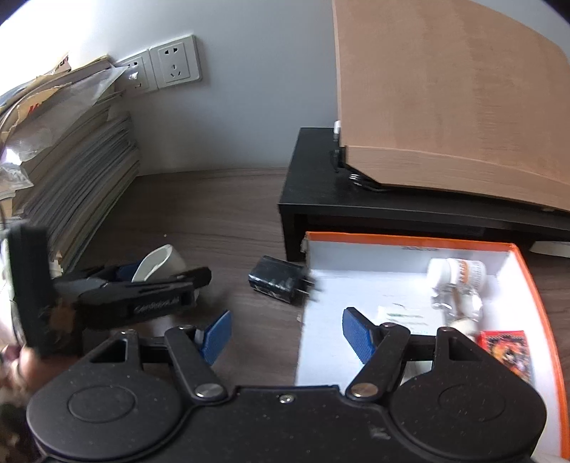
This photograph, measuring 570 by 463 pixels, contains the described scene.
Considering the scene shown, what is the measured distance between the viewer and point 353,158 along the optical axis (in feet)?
0.725

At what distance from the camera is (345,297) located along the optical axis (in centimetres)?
23.9

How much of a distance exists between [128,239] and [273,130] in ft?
0.900

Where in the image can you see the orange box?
[527,285]

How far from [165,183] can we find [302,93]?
28.0 centimetres

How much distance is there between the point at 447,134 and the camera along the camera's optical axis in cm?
21.2

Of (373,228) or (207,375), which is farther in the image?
(373,228)

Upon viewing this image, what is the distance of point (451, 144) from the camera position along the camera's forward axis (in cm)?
21.4

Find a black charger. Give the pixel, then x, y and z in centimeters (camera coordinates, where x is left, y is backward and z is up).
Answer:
(278, 280), at (0.8, -23.9, -2.8)

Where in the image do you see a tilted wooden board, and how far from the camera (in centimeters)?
[445,89], 20.1 centimeters

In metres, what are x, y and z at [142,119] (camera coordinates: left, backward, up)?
(0.266, -0.394, 0.240)

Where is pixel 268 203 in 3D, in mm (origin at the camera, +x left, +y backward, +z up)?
(26, -356, 62)

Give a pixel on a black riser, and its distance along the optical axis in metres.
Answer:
[356, 213], 0.220 metres

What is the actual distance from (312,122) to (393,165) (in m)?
0.202

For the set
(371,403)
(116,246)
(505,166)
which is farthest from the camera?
(116,246)

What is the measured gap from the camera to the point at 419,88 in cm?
20.6

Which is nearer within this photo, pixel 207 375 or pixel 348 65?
pixel 207 375

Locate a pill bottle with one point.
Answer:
(459, 272)

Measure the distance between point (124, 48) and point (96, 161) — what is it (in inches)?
8.20

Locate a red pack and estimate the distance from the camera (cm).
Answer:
[505, 347], 15.9 cm

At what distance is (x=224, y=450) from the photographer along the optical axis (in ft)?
0.127

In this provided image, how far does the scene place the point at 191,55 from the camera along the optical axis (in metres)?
0.305

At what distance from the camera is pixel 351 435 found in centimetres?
4.3
